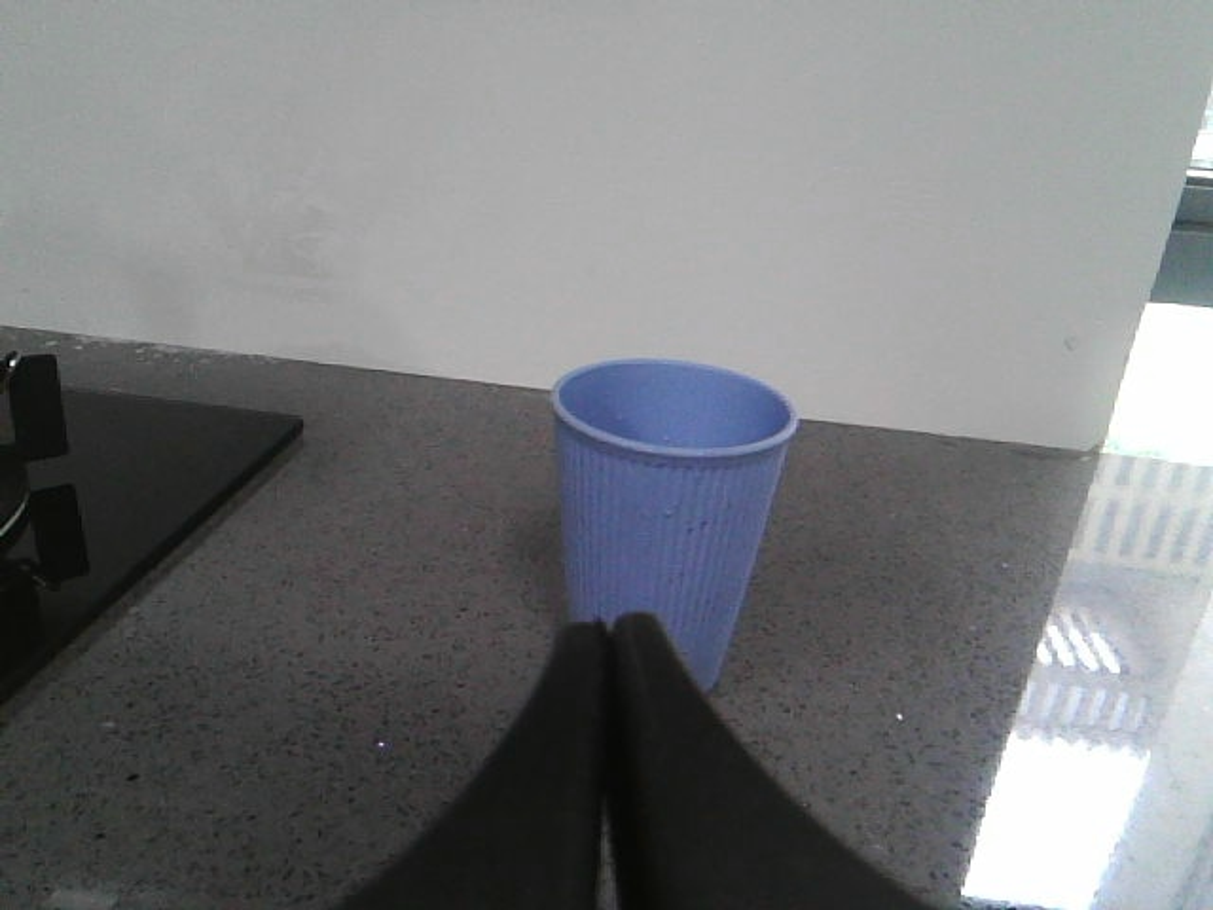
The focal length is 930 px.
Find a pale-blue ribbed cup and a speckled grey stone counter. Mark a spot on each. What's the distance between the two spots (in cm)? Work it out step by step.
Pale-blue ribbed cup: at (673, 501), depth ≈ 27.2 cm
Speckled grey stone counter: at (343, 664), depth ≈ 33.5 cm
Difference in the image plane ≈ 13.1 cm
Depth difference = 33.5 − 27.2 = 6.3 cm
Straight-line distance = √(difference in the image plane² + depth difference²) = √(13.1² + 6.3²) = 14.5 cm
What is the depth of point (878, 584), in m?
0.412
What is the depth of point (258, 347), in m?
0.606
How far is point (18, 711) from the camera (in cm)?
30.0
